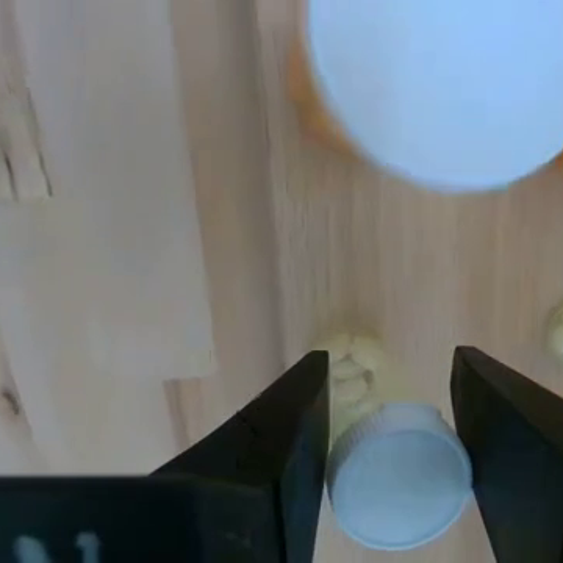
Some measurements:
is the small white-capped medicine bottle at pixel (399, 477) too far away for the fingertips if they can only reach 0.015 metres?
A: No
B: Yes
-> B
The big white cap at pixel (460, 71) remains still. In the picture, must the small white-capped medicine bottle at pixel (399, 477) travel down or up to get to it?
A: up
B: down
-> A
